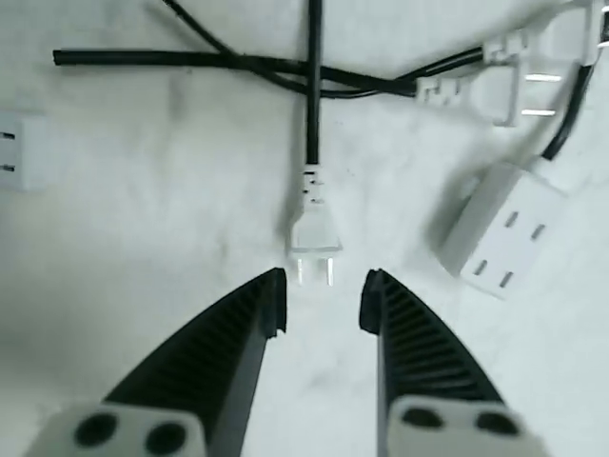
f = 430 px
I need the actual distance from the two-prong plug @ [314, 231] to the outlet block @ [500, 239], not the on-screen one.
around 7.2 cm
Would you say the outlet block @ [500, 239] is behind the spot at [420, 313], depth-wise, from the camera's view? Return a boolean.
true
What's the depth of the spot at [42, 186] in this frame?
around 17.2 cm
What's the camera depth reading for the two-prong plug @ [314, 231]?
around 17.7 cm
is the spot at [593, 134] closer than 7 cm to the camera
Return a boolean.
false
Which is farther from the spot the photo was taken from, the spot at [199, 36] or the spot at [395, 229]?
the spot at [395, 229]
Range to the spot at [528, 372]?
around 20.7 cm
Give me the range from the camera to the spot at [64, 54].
around 14.5 cm
